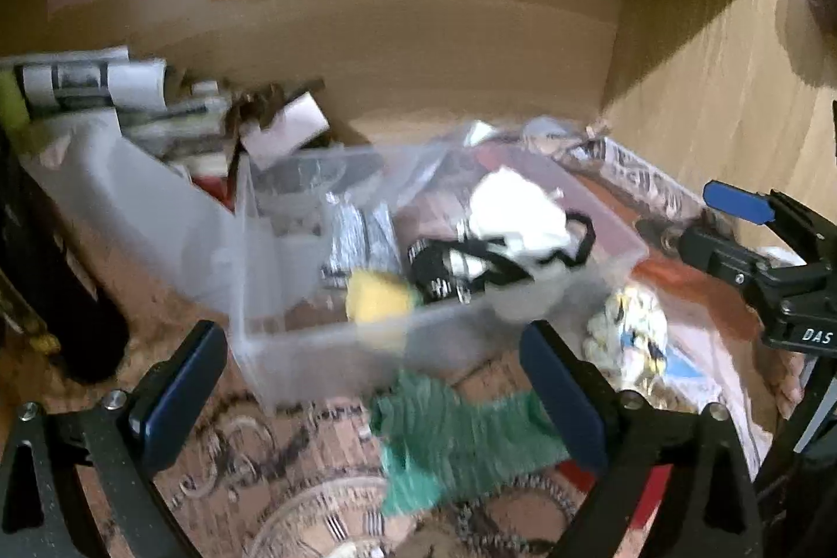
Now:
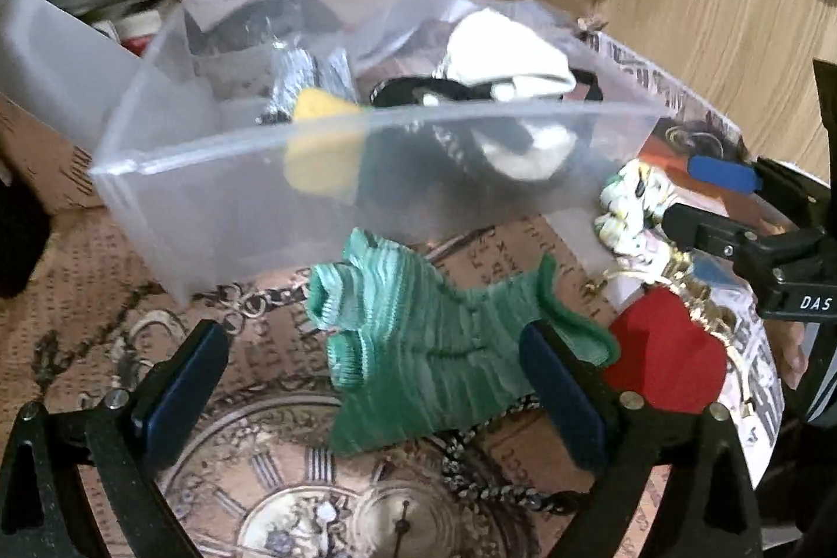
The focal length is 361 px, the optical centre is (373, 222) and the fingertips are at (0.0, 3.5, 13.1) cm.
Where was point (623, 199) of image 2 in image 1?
[604, 327]
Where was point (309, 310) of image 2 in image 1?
[368, 424]
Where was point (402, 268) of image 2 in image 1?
[433, 398]
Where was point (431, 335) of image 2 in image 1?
[452, 441]
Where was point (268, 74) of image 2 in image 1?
[319, 213]
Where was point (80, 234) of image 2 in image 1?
[163, 345]
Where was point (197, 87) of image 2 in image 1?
[263, 229]
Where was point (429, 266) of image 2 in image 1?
[452, 395]
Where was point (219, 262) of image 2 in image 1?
[298, 387]
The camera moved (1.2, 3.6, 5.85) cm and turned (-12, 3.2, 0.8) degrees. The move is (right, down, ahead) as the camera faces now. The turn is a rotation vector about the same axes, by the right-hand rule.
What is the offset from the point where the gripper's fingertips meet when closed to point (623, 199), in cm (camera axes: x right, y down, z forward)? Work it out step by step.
Match in image 1: (604, 327)
Lens distortion: too large to triangulate
Depth by eye ~ 15.4 cm
Right of the camera ~ 13.0 cm
Down from the camera ~ -1.2 cm
From the fingertips = (right, down, depth) - fingertips = (13.0, -1.2, 15.4) - (0.0, 3.5, 13.1) = (13.0, -4.7, 2.3) cm
Is that point where the fingertips would close? no
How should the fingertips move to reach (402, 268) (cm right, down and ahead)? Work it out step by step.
Match in image 1: (433, 398)
Lens distortion: too large to triangulate
Depth by eye ~ 11.8 cm
Right of the camera = (x - centre x) * depth / focal length = (402 - 373) * 11.8 / 361 = 0.9 cm
Down from the camera = (y - centre y) * depth / focal length = (268 - 222) * 11.8 / 361 = 1.5 cm
From the fingertips = (right, down, depth) - fingertips = (0.9, 1.5, 11.8) - (0.0, 3.5, 13.1) = (0.9, -2.0, -1.3) cm
Is that point where the fingertips would close? no
